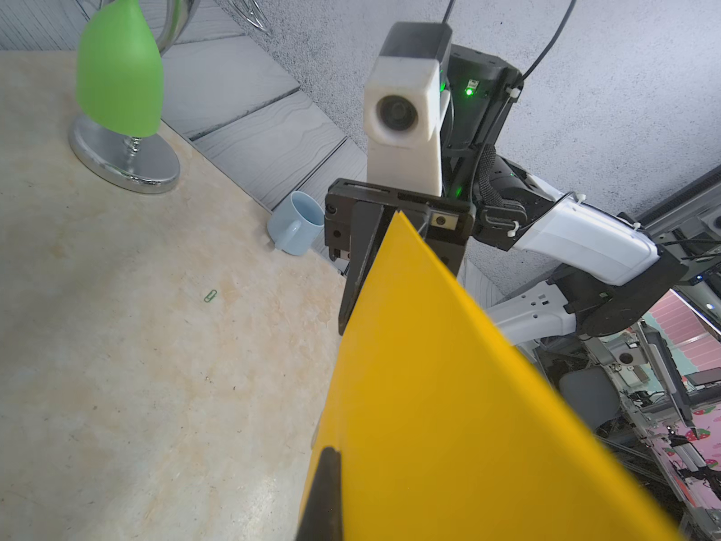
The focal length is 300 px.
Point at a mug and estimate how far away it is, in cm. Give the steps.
Pixel: (295, 224)
Edge pixels: (276, 248), (314, 199)
Span in pixels = sqrt((314 - 276)^2 + (248 - 199)^2) = 62 px
Real span: about 12.7 cm
Depth = focal length * real span / span in pixels = 300 * 12.7 / 62 = 61.5 cm
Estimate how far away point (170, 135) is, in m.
0.589
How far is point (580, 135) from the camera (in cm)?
56.5
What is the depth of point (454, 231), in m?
0.192
